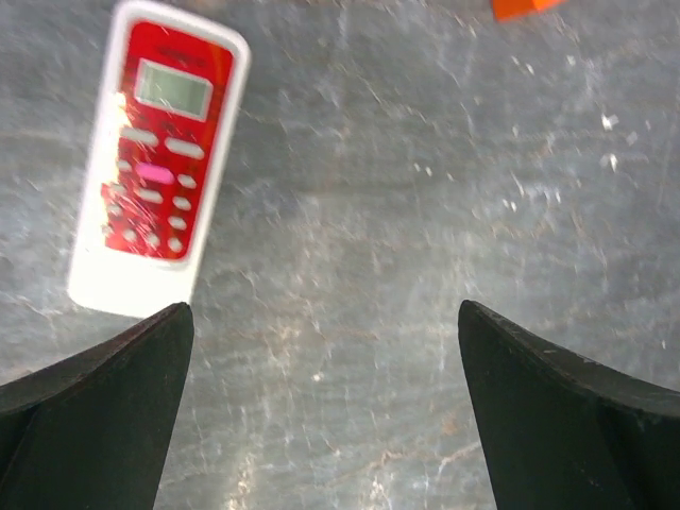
* **range the spot at (248, 480) to the spot at (613, 223) (inches):** 11.0
* **the spot at (613, 223) distance from lens (inches):** 11.7
* **d(the spot at (196, 243), the spot at (139, 371)) (inches):** 4.3
* **est. distance the spot at (231, 54) to the spot at (181, 242) (inches):** 3.3
